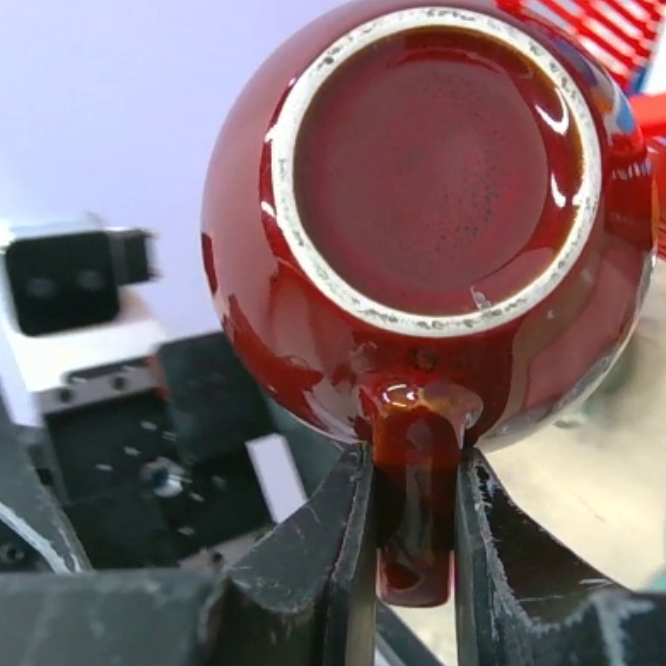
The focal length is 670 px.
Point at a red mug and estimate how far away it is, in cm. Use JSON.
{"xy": [432, 207], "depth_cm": 11.0}
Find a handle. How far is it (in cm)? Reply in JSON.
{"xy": [420, 422], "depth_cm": 11.6}
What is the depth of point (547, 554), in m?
0.086
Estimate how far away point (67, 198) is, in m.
0.629
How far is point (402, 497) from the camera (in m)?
0.121
